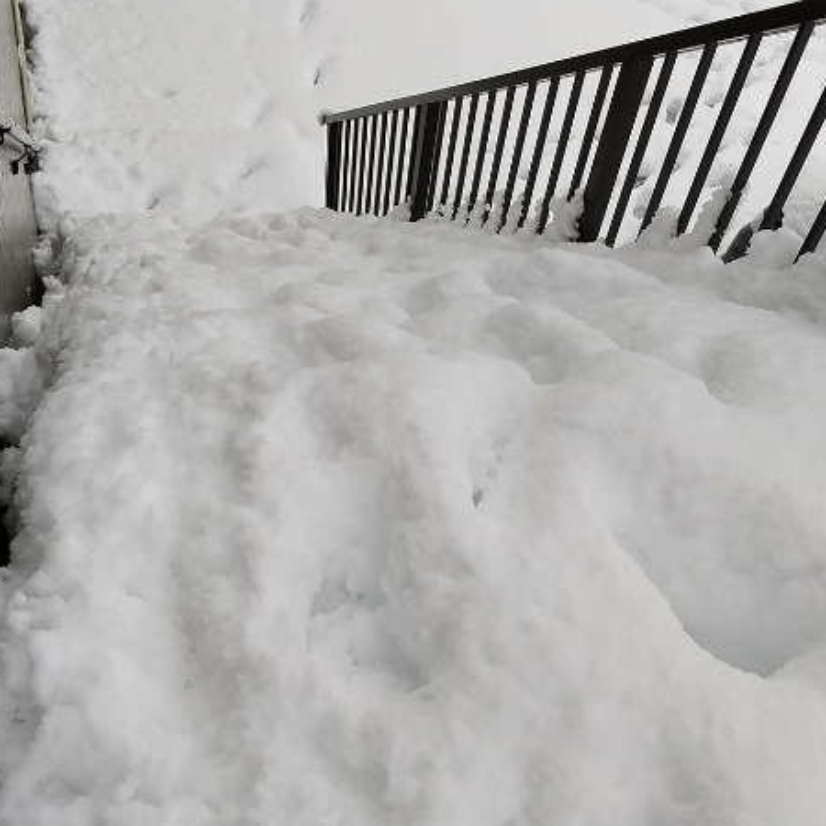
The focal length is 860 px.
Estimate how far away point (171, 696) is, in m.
1.252
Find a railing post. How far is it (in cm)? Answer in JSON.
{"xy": [612, 145], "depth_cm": 220.1}
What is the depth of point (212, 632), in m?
1.281
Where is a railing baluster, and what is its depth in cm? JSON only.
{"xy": [760, 133], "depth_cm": 177.4}
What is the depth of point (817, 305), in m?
1.645
